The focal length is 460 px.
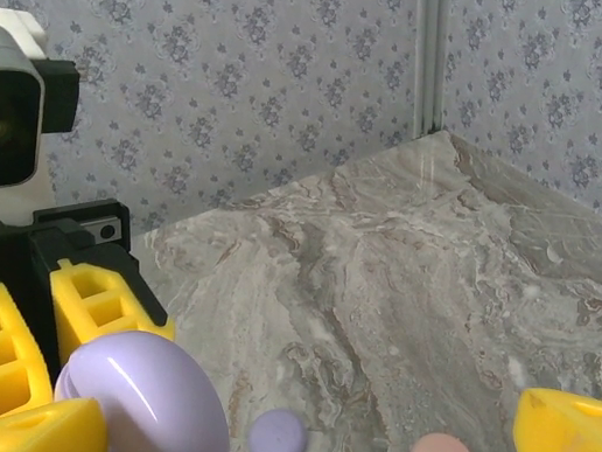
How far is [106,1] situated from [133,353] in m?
0.598

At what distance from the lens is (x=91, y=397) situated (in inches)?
3.54

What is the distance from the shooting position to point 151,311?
14.3 cm

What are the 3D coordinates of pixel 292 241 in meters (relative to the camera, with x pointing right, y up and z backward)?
(-0.012, -0.021, -0.615)

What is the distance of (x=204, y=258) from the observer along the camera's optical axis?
609 mm

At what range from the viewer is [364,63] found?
76.3cm

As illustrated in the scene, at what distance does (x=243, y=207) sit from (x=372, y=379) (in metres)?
0.354

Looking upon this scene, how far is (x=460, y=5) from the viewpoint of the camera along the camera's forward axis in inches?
28.19

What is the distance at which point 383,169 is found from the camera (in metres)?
0.733

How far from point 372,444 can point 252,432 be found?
0.103 m

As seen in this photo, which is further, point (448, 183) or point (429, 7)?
point (429, 7)

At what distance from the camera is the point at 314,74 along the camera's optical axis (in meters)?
0.736

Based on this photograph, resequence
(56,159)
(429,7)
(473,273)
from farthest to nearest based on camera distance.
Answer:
(429,7)
(56,159)
(473,273)

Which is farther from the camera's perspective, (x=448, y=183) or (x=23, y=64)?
(x=448, y=183)

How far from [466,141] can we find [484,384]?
47.8 centimetres

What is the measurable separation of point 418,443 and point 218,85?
1.787 ft

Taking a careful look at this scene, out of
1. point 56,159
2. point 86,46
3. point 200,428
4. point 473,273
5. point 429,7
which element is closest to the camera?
point 200,428

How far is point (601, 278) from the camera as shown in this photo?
493 millimetres

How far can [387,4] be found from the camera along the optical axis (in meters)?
0.726

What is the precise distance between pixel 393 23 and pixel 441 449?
2.111 feet

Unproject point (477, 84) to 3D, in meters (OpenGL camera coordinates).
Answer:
(0.284, 0.227, -0.735)

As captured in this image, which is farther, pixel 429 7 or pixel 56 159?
pixel 429 7

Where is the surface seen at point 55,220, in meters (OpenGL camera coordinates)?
(-0.090, 0.002, -0.167)
